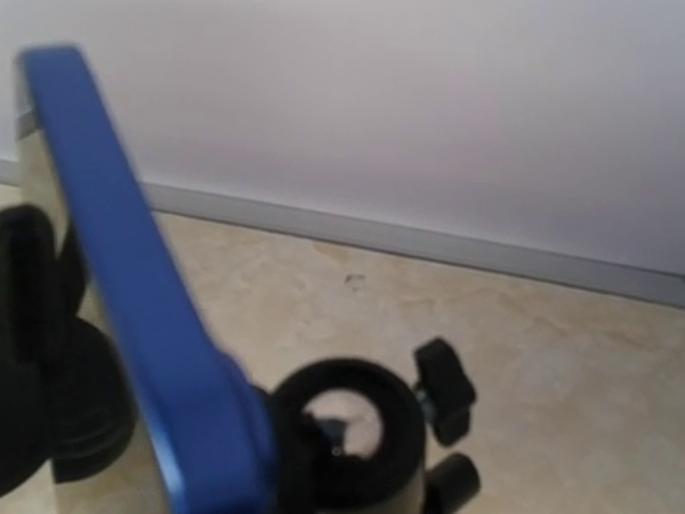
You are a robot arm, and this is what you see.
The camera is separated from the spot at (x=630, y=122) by 350 millimetres.
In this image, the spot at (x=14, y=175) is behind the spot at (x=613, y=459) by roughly 166 millimetres.
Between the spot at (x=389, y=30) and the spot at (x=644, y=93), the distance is 119 millimetres.
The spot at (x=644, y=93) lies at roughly 336 millimetres from the camera.
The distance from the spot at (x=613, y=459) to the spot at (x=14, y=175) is 402 millimetres.
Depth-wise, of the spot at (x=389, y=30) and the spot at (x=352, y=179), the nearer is the spot at (x=389, y=30).
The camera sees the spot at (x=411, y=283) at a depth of 406 millimetres.
